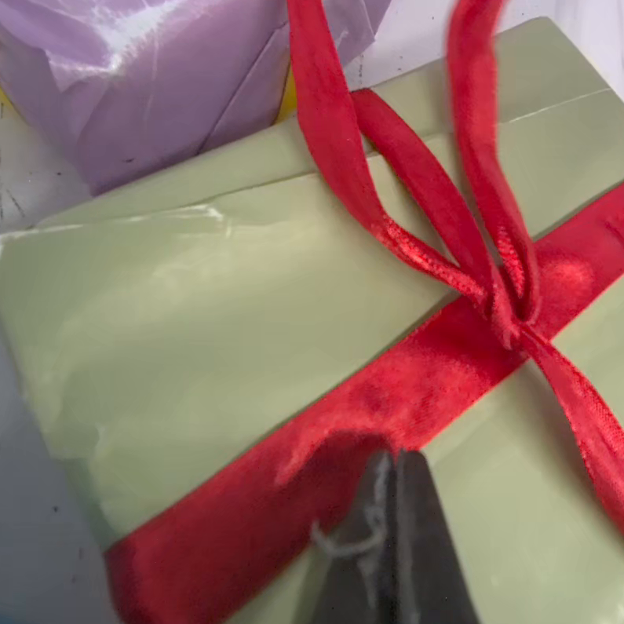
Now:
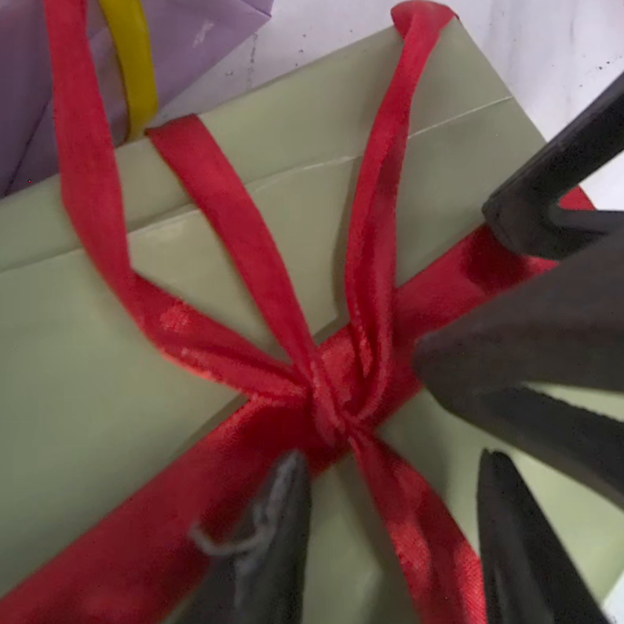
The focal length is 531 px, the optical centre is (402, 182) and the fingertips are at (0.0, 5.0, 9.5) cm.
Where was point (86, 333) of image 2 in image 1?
[314, 240]
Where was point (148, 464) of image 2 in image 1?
[366, 350]
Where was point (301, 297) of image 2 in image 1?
[477, 224]
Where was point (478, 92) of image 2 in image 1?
[582, 79]
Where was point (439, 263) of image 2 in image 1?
[575, 212]
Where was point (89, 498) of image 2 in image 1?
[329, 365]
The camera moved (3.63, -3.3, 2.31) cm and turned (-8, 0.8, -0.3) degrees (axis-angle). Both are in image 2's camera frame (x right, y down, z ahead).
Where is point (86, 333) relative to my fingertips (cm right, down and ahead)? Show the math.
In image 1: (314, 240)
Lens distortion: small
With the camera's turn undone = (314, 240) rotated by (8, -0.8, 0.3) degrees = (307, 165)
Parallax in x = 307 - 86 = 221 px
Pixels from centre = 307 - 402 = -95 px
Depth = (focal length × move right - pixels from centre × move ahead) / parallax = (531 × 3.63 - (-95) × 2.31) / 221 = (1927.53 - (-219.45)) / 221 = 2146.98 / 221 = 9.7 cm
Right of the camera ≈ -5.8 cm
Down from the camera ≈ 2.6 cm
From the fingertips = (right, down, depth) - fingertips = (-5.8, 2.6, 9.7) - (0.0, 5.0, 9.5) = (-5.8, -2.4, 0.2) cm
Is that point where the fingertips would close? no
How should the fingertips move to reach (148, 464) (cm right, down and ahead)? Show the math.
In image 1: (366, 350)
Lens distortion: small
With the camera's turn undone = (366, 350) rotated by (8, -0.8, 0.3) degrees = (359, 271)
Parallax in x = 359 - 148 = 211 px
Pixels from centre = 359 - 402 = -43 px
Depth = (focal length × move right - pixels from centre × move ahead) / parallax = (531 × 3.63 - (-43) × 2.31) / 211 = (1927.53 - (-99.33)) / 211 = 2026.86 / 211 = 9.6 cm
Right of the camera ≈ -4.6 cm
Down from the camera ≈ 4.8 cm
From the fingertips = (right, down, depth) - fingertips = (-4.6, 4.8, 9.6) - (0.0, 5.0, 9.5) = (-4.6, -0.2, 0.1) cm
Is that point where the fingertips would close? maybe
